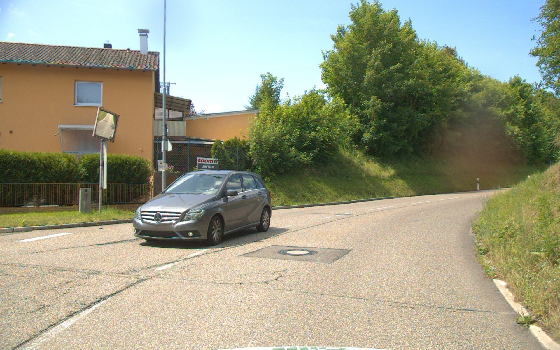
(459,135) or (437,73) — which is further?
(459,135)

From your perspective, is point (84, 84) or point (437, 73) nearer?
point (84, 84)

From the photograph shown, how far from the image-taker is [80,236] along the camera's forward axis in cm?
1120

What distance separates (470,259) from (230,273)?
420 centimetres

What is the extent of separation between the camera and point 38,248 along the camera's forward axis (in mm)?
9156

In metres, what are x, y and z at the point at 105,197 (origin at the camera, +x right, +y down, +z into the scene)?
(-6.66, 0.89, 17.53)

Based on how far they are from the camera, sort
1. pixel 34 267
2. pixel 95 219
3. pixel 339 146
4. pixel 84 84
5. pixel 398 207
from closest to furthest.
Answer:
pixel 34 267 → pixel 95 219 → pixel 398 207 → pixel 84 84 → pixel 339 146

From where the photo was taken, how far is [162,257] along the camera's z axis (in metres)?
8.33

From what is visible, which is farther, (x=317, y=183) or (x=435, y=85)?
(x=435, y=85)

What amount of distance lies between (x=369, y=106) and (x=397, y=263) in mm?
27519

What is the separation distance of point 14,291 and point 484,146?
52957 millimetres

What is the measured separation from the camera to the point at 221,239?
33.6ft

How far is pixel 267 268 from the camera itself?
7.39 metres

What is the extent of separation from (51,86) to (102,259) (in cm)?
1888

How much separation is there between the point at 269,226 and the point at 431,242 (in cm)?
437

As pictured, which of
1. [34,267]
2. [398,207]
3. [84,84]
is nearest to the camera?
[34,267]

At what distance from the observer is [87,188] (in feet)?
57.4

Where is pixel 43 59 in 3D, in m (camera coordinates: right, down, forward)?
(-12.01, -5.37, 23.45)

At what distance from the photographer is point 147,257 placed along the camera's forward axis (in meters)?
8.35

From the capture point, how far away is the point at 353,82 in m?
36.8

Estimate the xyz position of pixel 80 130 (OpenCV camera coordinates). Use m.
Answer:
(-9.89, -1.91, 22.77)

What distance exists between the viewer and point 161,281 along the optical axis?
20.8ft

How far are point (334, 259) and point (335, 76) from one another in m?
32.0
